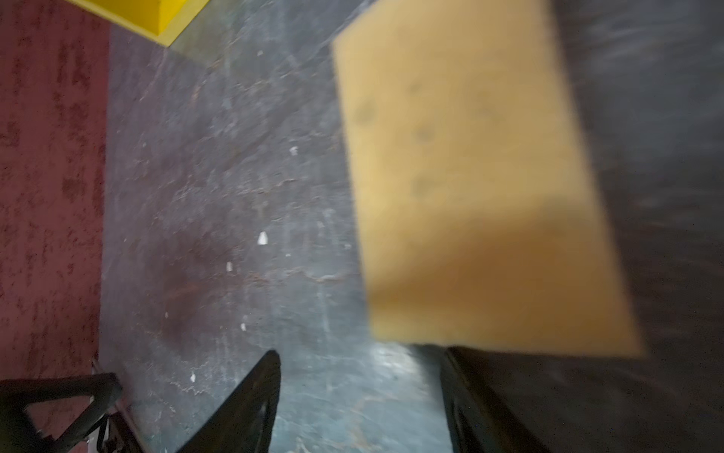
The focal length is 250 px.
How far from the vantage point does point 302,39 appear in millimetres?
151

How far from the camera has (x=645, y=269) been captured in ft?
0.219

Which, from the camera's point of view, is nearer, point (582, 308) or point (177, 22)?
point (582, 308)

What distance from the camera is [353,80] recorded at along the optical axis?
127mm

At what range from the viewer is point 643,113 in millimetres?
67

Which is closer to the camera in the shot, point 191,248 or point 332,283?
point 332,283

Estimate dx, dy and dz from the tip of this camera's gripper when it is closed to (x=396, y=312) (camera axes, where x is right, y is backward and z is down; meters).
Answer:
(0.018, -0.016, -0.013)

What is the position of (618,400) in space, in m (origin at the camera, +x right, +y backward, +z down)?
(0.072, -0.069, 0.046)

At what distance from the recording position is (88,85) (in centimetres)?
50.2

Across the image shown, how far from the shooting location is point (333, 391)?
130 millimetres

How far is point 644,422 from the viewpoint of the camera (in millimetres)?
66

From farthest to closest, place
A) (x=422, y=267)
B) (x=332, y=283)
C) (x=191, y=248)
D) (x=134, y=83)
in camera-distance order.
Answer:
(x=134, y=83)
(x=191, y=248)
(x=332, y=283)
(x=422, y=267)

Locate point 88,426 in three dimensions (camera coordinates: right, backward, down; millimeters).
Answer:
(-173, -163, 125)

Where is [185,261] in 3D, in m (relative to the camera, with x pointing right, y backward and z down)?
(-0.166, -0.245, 0.037)

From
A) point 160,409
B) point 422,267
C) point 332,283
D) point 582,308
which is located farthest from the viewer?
point 160,409

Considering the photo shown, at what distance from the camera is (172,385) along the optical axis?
10.12 inches

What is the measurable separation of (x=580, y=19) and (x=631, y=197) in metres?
0.051

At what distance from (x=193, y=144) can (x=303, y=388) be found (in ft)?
0.730

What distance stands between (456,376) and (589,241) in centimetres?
5.5

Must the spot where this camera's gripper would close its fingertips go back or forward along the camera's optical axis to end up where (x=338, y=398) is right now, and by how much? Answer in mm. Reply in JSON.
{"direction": "forward", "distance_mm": 34}

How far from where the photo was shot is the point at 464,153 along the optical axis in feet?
0.309

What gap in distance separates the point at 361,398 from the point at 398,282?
5.7 cm

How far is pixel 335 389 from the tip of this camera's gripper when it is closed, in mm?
48

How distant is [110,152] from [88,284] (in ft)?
0.829

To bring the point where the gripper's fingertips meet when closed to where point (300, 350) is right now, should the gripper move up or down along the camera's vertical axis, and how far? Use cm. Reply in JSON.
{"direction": "down", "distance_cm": 2.0}

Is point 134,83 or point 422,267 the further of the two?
point 134,83

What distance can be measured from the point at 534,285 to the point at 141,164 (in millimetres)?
443
